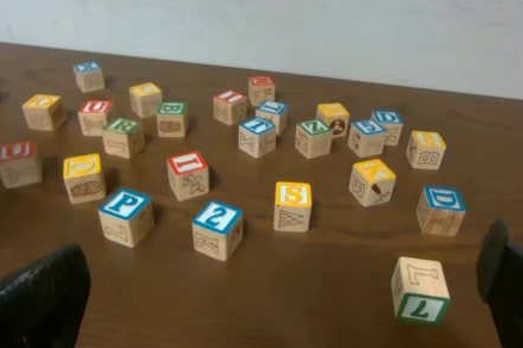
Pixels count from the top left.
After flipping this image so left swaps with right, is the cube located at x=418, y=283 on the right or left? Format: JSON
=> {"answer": "left"}
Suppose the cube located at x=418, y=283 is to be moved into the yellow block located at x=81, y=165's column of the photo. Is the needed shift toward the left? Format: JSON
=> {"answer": "yes"}
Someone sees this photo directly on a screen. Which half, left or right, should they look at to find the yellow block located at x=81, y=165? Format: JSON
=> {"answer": "left"}
